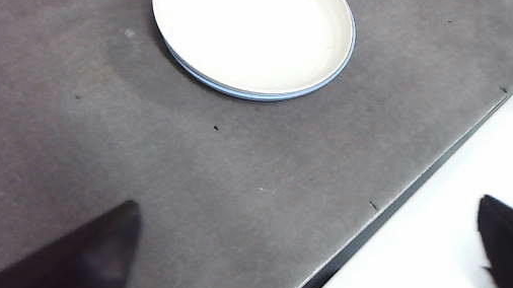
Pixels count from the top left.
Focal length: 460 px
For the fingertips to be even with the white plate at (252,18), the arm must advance 38 cm.
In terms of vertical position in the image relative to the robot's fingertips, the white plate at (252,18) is further up.
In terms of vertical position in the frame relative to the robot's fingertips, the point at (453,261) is further down.
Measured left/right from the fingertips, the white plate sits 6 cm to the left.
